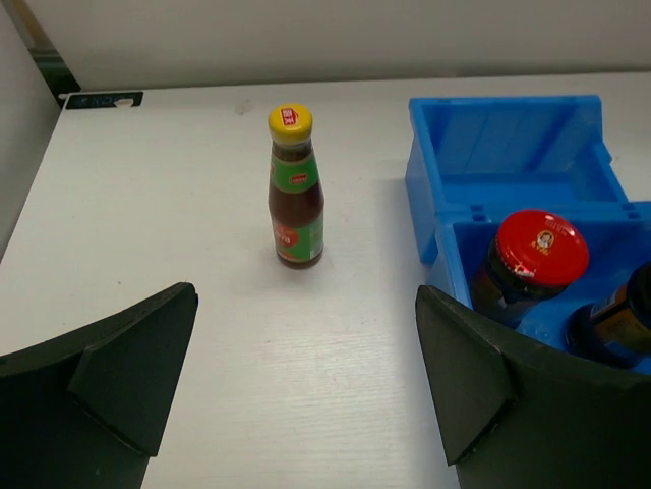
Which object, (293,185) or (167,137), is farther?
(167,137)

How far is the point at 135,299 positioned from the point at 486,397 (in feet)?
1.343

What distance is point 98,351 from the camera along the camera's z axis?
0.087 m

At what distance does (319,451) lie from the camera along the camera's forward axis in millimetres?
347

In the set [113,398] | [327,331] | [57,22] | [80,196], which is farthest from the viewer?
[57,22]

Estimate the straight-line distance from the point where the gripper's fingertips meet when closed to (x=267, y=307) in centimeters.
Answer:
27.7

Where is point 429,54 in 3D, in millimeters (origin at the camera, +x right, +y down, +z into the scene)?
(169, -292, 598)

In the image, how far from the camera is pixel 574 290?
0.422 metres

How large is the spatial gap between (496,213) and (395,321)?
0.476 ft

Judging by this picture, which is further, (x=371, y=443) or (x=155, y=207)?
(x=155, y=207)

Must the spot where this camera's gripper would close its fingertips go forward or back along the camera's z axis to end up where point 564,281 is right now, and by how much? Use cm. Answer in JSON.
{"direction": "forward", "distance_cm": 13.3}

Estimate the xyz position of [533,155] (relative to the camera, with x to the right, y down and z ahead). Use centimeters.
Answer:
(26.3, -11.3, 48.2)

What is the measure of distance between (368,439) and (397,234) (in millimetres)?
222

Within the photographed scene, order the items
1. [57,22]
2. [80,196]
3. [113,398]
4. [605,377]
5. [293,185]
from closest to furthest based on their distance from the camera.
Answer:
[605,377] < [113,398] < [293,185] < [80,196] < [57,22]

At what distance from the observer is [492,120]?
0.437 m

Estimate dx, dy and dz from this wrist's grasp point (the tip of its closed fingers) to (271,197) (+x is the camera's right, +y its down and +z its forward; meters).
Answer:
(-0.036, -0.062, 0.207)

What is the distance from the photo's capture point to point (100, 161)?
1.725 ft

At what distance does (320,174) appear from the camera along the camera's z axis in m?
0.514

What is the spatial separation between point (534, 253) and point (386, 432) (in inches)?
7.84

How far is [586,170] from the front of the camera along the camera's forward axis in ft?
1.547

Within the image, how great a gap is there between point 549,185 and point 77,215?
1.922 feet

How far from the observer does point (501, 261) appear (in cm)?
29.8

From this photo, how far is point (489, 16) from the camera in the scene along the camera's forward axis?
21.70 inches

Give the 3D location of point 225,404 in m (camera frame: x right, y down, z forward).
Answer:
(-0.086, 0.145, 0.368)

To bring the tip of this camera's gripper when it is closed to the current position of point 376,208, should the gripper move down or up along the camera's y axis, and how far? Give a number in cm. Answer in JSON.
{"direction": "up", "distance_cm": 6.5}

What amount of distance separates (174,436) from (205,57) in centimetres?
50.9

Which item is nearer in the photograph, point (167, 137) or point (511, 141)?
point (511, 141)
